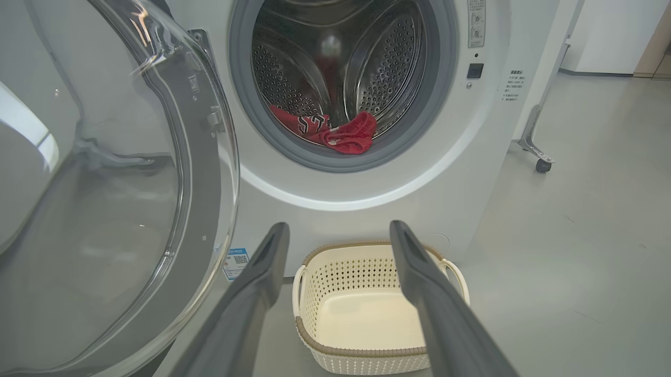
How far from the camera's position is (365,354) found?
0.330 m

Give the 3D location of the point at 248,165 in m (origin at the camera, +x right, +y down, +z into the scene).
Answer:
(-0.142, -0.033, 0.430)

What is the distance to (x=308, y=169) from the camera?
0.449 meters

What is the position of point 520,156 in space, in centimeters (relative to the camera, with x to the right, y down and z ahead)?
(82.4, -12.8, 110.7)

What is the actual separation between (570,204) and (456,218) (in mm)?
624

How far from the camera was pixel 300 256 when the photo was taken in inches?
21.38

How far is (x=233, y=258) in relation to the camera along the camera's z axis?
0.531 m

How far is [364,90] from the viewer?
677mm

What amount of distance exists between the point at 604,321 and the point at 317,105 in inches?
32.41

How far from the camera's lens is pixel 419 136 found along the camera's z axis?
425mm

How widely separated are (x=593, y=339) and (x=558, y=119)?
4.867ft

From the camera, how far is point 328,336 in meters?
0.490

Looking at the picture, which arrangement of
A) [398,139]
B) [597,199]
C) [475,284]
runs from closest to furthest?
[398,139] → [475,284] → [597,199]

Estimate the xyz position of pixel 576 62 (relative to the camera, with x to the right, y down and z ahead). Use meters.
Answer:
(2.386, -1.212, 2.369)

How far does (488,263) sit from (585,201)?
21.01 inches

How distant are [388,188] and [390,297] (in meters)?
0.247

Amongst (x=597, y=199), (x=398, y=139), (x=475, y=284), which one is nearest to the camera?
(x=398, y=139)

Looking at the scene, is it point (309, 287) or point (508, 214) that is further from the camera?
point (508, 214)

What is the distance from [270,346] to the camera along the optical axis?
48.2 cm

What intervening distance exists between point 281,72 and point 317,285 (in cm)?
53.5

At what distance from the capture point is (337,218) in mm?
490

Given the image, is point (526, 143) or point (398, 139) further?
point (526, 143)

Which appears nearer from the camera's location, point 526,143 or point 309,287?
point 309,287
